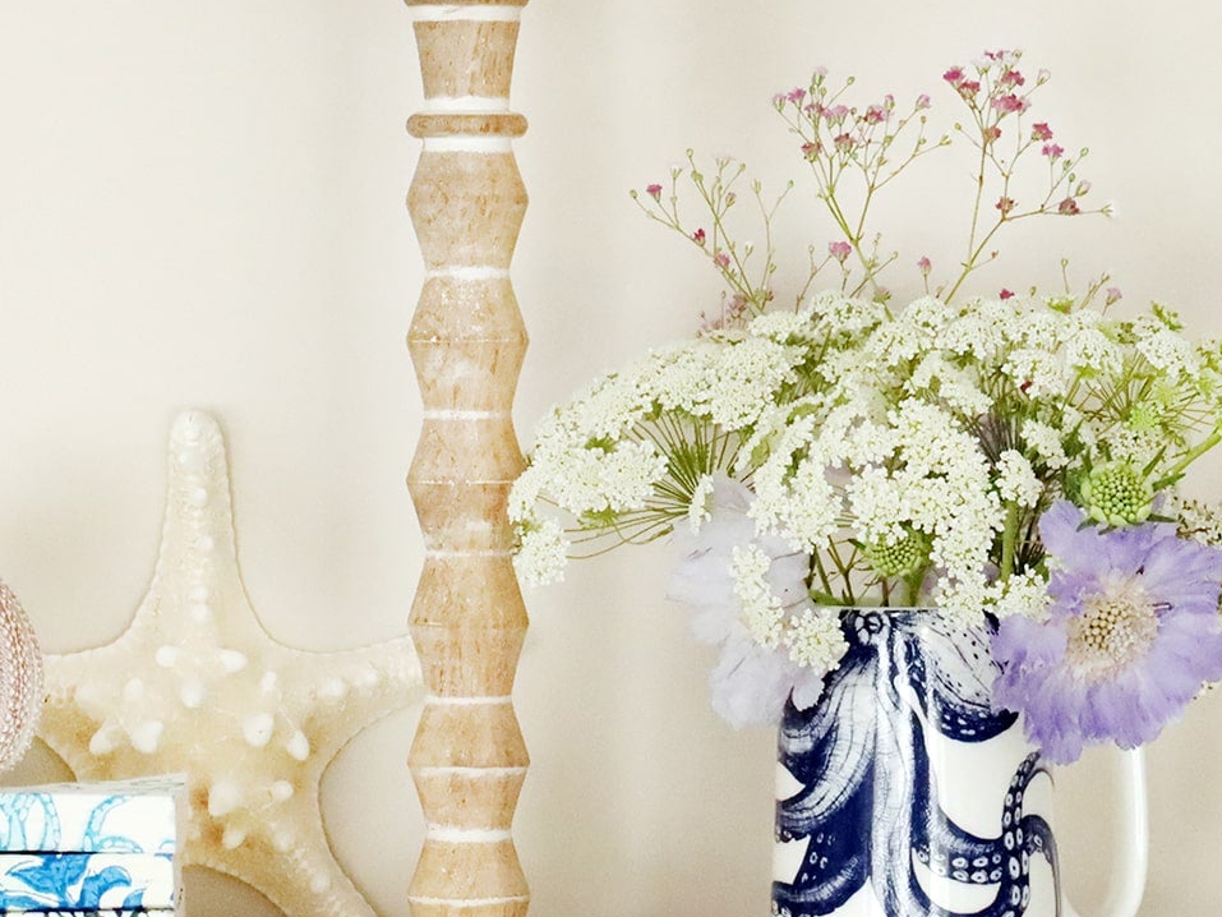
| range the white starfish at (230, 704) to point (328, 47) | 0.2 m |
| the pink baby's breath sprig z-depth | 1.6 m |
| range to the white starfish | 1.6 m |
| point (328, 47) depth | 1.6 m |
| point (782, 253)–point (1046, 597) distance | 0.2 m |
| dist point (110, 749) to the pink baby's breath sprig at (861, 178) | 0.3 m |
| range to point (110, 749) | 1.5 m |
